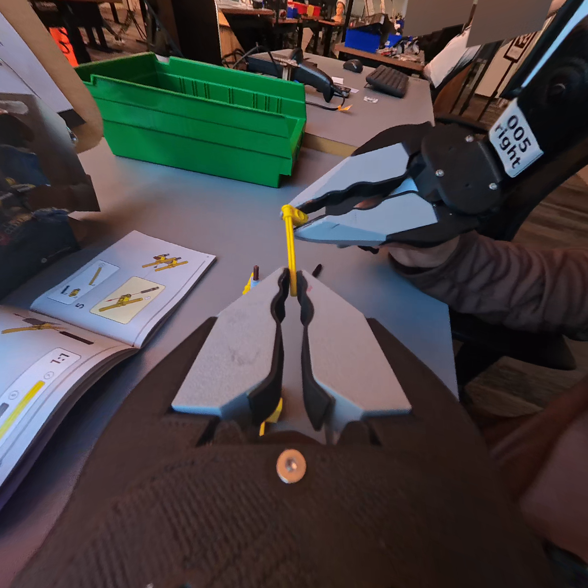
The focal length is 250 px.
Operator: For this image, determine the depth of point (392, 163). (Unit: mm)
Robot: 173
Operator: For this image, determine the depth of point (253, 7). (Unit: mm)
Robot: 2820
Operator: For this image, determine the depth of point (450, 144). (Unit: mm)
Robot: 178
